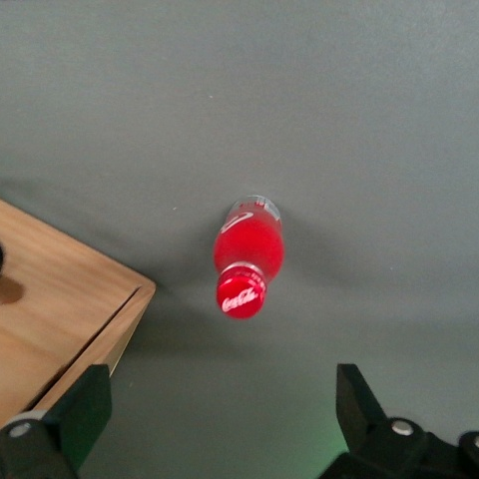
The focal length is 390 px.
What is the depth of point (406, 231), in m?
0.38
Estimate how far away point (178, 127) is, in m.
0.36
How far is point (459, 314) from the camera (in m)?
0.41
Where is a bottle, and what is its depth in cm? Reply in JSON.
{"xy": [248, 244], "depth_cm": 25.6}
